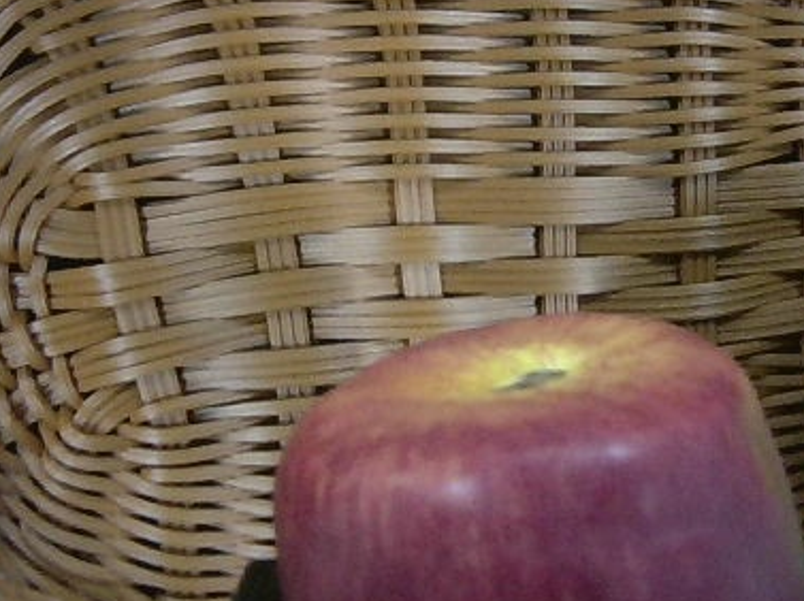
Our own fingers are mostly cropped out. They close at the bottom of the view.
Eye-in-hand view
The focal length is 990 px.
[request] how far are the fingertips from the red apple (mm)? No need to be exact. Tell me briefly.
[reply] The red apple sits 39 mm from the gripper's fingertips.
